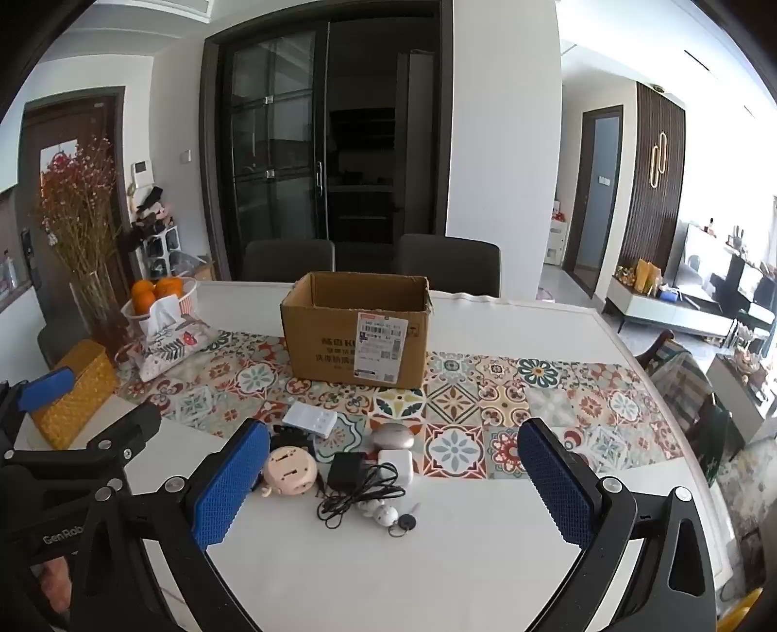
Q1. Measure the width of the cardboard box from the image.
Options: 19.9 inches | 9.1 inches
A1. 9.1 inches

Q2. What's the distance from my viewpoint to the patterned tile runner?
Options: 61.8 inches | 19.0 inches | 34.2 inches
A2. 19.0 inches

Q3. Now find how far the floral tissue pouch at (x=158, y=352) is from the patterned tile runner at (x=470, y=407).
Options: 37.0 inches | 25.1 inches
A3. 25.1 inches

